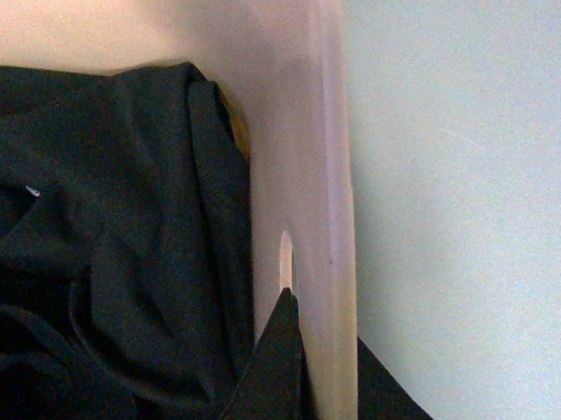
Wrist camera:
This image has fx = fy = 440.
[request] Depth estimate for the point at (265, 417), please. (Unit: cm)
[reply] I'd say 6.4cm.
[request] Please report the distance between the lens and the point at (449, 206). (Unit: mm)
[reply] The camera is 316mm from the point at (449, 206).
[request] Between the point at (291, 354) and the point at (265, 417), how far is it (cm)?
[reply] Best guess: 1.3cm.
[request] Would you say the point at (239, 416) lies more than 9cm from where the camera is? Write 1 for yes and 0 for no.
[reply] 0
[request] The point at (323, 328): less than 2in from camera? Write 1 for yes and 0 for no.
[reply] 0
